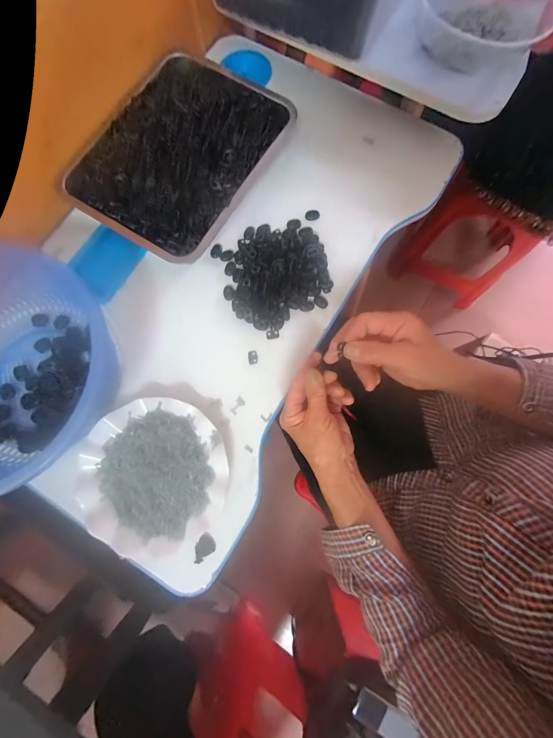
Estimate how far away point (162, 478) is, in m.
0.345
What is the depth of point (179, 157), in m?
0.402
